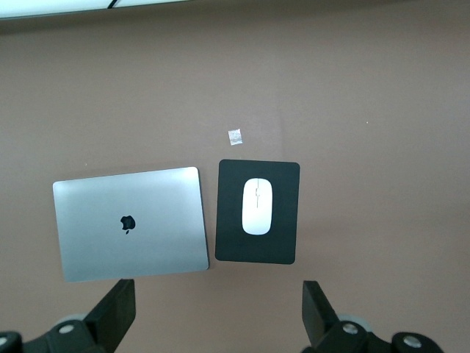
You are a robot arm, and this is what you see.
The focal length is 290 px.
lateral correction for the white mouse: right
finger-to-small white scrap gap (mm): 442
the white mouse forward separation from the gripper tips along the tool axis (mm): 414
